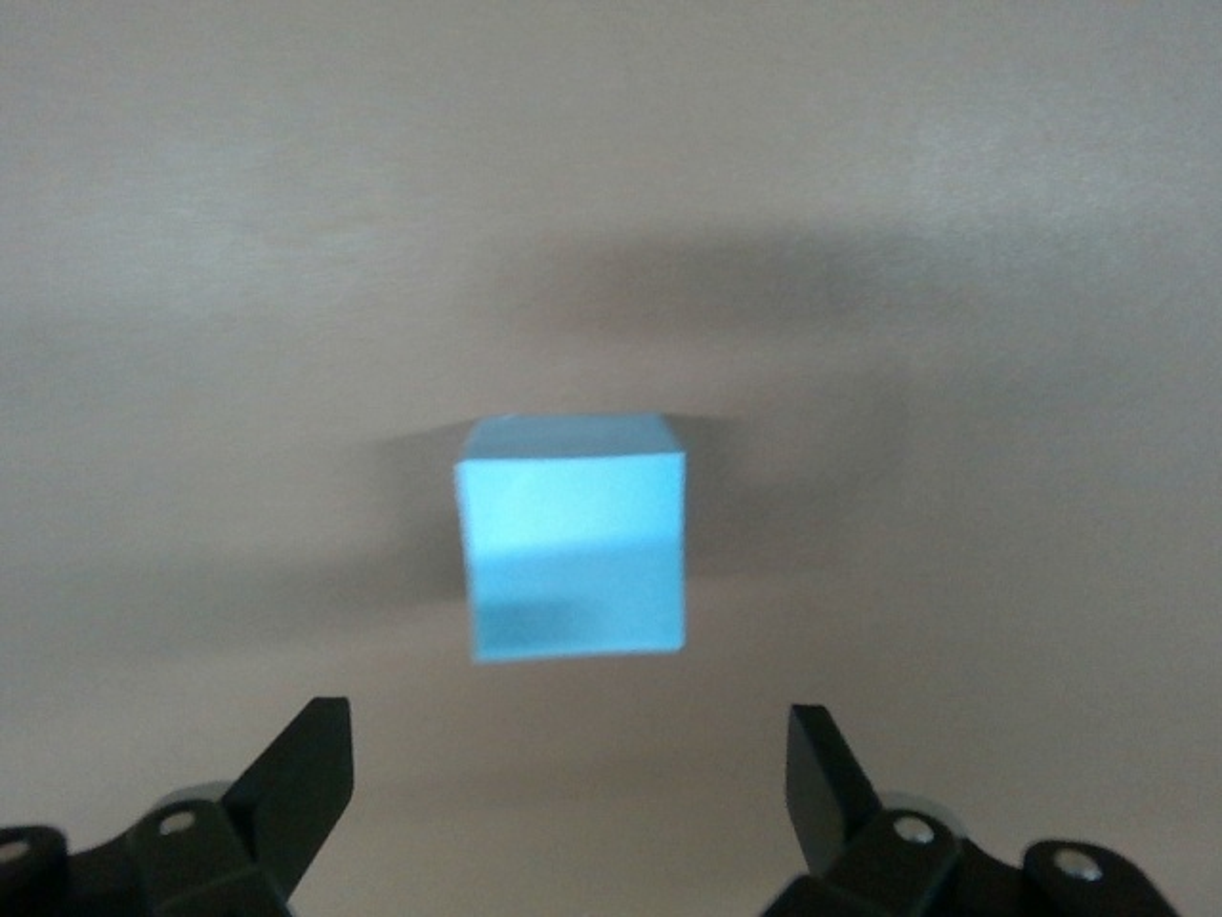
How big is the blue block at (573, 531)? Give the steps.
True size ~ 7.6 cm
Endpoints: (567, 417), (580, 654)
Size in the image = sqrt((580 - 567)**2 + (654 - 417)**2) = 237 px
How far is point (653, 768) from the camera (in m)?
0.295
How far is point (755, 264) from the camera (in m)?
0.250
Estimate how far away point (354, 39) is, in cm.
22.2
